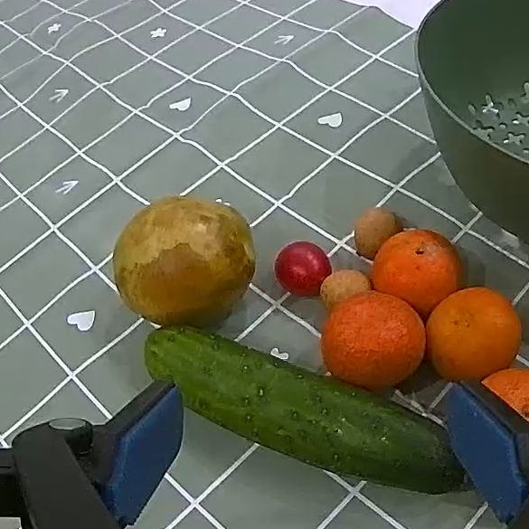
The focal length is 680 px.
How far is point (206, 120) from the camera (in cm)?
43.3
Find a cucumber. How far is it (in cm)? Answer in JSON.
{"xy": [302, 412], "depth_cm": 26.0}
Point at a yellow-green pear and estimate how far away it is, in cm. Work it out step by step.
Position in the image: (184, 260)
Opposite edges: (111, 260), (255, 263)
Apparent size = √((255 - 111)² + (263 - 260)²) = 144 px
Actual size ≈ 6.8 cm
Depth = focal length · actual size / apparent size = 680 · 6.8 / 144 = 32.1 cm
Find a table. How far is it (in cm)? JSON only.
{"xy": [22, 82], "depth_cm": 49.1}
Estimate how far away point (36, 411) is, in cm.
30.3
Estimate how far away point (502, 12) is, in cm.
39.2
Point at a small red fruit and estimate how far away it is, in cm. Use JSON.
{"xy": [302, 268], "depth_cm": 32.5}
